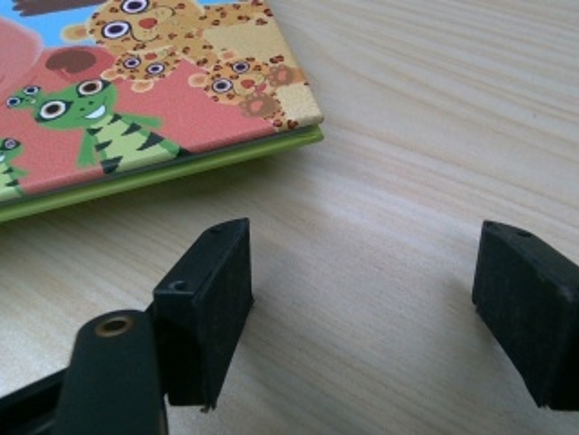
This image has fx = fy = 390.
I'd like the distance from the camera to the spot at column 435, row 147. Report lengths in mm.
130 mm.

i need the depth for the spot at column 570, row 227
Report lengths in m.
Looks like 0.111 m.

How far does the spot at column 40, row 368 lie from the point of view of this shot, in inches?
The camera is 4.0 in from the spot at column 40, row 368.

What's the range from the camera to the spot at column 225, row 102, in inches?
The depth is 4.1 in.

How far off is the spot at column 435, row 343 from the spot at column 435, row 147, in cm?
I'd say 6.6 cm.

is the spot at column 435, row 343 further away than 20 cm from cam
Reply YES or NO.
NO

